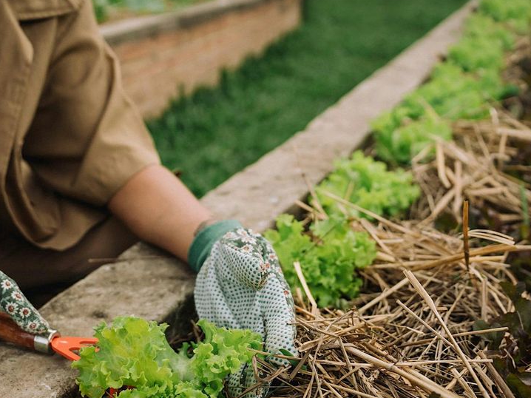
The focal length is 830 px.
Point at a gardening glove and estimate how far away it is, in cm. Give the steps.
Pixel: (243, 296)
Opposite edges: (220, 221), (267, 391)
Size in the image = √((267 - 220)² + (391 - 221)²) = 176 px
Actual size ≈ 20.3 cm
Depth = focal length · actual size / size in the image = 830 · 20.3 / 176 = 95.7 cm
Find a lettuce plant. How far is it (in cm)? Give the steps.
Pixel: (163, 376)
Opposite edges: (72, 365), (245, 363)
Size in the image = √((245 - 72)² + (365 - 363)²) = 173 px
Actual size ≈ 17.9 cm
Depth = focal length · actual size / size in the image = 830 · 17.9 / 173 = 85.9 cm
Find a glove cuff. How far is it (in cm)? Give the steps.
Pixel: (208, 242)
Opposite edges: (188, 265), (230, 220)
Size in the image = √((230 - 188)² + (265 - 220)²) = 62 px
Actual size ≈ 7.6 cm
Depth = focal length · actual size / size in the image = 830 · 7.6 / 62 = 101.7 cm
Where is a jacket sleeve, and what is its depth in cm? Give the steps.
Pixel: (86, 118)
Opposite edges: (79, 8), (94, 203)
Size in the image = √((94 - 79)² + (203 - 8)²) = 196 px
Actual size ≈ 26.4 cm
Depth = focal length · actual size / size in the image = 830 · 26.4 / 196 = 111.8 cm
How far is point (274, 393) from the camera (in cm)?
90.8
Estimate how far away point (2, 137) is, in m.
1.026
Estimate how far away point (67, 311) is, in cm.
102.3
